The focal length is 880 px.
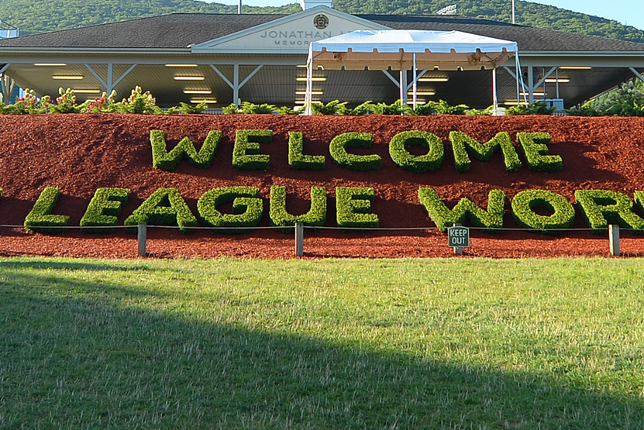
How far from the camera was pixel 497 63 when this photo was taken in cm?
2308

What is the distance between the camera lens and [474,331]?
7.90 metres

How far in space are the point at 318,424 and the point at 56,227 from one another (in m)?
11.6

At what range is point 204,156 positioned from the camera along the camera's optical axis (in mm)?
18104

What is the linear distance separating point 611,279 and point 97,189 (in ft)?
33.6

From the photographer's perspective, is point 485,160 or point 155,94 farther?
point 155,94

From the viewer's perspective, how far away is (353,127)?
1922 cm

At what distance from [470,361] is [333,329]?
1.60 meters

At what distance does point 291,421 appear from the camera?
5.49 meters

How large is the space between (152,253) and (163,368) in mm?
8026

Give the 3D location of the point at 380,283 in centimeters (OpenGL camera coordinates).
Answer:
(72, -82, -1079)

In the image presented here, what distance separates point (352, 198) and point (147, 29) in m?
15.1

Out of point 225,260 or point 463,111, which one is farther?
point 463,111

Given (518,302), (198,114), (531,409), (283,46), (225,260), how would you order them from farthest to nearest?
(283,46), (198,114), (225,260), (518,302), (531,409)

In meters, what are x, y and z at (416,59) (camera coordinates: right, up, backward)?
(2.38, 3.90, -21.76)

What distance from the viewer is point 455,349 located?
7.23m

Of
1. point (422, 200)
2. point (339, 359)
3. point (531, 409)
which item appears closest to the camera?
point (531, 409)

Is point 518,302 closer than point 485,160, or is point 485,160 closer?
point 518,302

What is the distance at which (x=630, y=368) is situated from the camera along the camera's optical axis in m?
6.53

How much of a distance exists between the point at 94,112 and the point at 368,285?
1206cm

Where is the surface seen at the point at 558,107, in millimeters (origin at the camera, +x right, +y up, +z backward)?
(6057, 2757, -22086)

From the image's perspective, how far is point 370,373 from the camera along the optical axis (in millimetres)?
6538

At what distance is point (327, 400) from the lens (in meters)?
5.90
